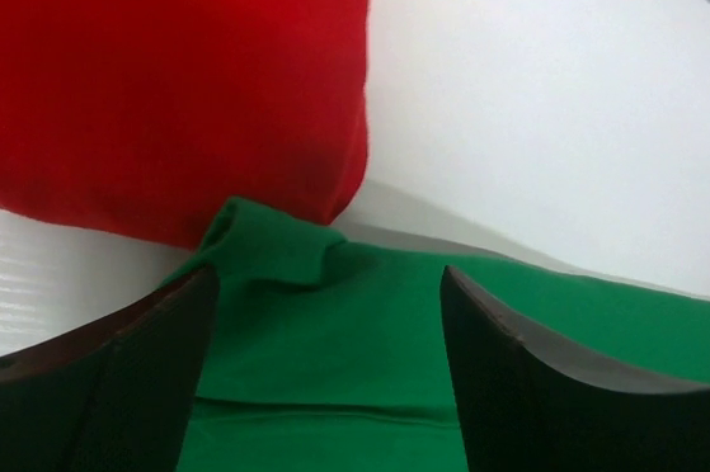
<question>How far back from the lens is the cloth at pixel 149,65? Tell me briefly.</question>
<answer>Looks like 13.0 centimeters.</answer>
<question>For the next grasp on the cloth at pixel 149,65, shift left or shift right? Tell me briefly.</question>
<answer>The cloth at pixel 149,65? left.</answer>
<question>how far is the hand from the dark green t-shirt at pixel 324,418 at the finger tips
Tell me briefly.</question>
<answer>About 9.5 centimeters straight-line.</answer>
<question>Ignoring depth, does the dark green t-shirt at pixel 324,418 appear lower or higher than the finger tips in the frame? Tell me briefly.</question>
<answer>The dark green t-shirt at pixel 324,418 is lower in the frame.</answer>
